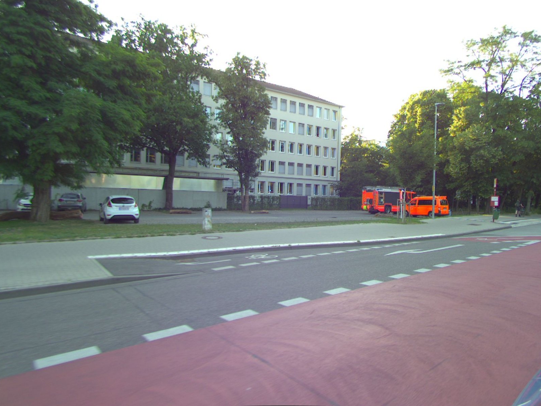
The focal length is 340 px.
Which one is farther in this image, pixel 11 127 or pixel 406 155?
pixel 406 155

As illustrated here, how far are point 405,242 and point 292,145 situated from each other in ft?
143

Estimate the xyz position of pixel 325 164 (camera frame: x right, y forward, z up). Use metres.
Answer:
(9.56, 57.96, 6.37)

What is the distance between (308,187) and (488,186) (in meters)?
26.3

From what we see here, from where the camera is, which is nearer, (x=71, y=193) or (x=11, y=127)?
(x=11, y=127)

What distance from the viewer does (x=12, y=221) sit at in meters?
17.4

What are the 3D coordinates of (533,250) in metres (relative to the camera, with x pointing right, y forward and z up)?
(8.67, 10.74, -1.50)

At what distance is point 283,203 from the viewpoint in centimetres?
4287

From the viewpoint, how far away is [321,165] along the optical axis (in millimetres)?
57239

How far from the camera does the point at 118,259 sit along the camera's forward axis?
8.14 meters

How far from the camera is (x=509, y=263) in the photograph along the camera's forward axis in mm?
8139

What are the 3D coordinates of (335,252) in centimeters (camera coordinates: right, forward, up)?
(199, 1017, -145)

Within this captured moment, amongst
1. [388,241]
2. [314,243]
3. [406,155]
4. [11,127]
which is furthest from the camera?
[406,155]

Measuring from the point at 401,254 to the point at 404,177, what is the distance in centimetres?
1293

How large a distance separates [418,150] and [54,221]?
2092 centimetres

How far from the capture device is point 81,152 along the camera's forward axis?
16.9 metres

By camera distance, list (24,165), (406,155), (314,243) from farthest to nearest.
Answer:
(406,155)
(24,165)
(314,243)

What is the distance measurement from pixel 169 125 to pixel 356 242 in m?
25.7

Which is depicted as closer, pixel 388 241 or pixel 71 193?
pixel 388 241

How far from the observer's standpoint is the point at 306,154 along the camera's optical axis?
5569 centimetres

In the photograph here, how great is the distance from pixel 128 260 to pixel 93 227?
28.1ft

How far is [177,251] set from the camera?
962 centimetres

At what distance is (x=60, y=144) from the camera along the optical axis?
1516 cm
